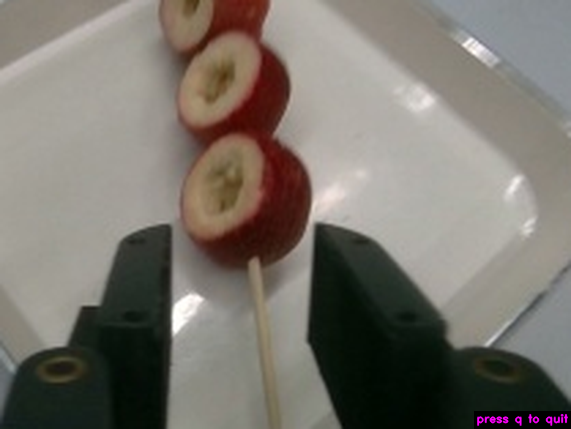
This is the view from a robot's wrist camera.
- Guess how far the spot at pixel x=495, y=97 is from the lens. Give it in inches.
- approx. 7.2 inches
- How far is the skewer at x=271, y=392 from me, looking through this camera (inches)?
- approx. 5.3 inches
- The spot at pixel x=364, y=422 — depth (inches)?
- approx. 3.0 inches
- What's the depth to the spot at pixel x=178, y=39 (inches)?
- approx. 6.6 inches
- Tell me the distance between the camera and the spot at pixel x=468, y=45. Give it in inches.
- approx. 7.2 inches
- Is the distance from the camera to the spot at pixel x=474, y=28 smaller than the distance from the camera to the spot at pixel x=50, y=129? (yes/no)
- no
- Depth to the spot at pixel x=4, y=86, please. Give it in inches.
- approx. 6.3 inches
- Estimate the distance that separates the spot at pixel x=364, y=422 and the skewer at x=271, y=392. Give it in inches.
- approx. 2.4 inches
